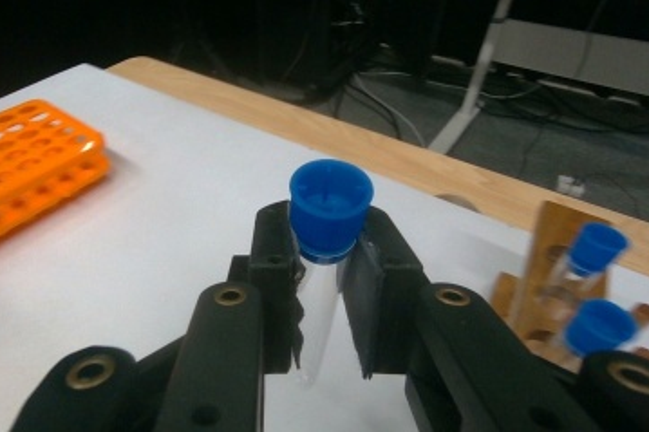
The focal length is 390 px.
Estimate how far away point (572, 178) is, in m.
1.355
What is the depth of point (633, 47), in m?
1.211
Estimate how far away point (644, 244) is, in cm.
34.2
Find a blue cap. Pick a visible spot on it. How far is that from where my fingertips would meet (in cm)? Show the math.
Where the fingertips would meet: pixel (310, 237), depth ≈ 11.2 cm
Blue cap: pixel (601, 243), depth ≈ 15.5 cm
Ahead = object depth - fingertip depth = 15.5 - 11.2 = 4.3 cm
Right of the fingertips ≈ 11.9 cm
Down from the fingertips ≈ 0.5 cm
Distance = √(ahead² + right² + down²) = √(4.3² + 11.9² + 0.5²) = 12.7 cm
